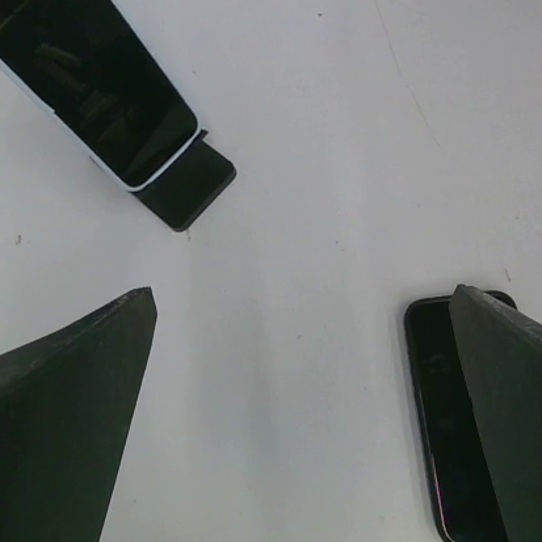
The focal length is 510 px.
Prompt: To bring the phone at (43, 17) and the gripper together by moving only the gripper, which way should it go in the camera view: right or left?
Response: Left.

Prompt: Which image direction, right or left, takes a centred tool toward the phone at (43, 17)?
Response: Left.

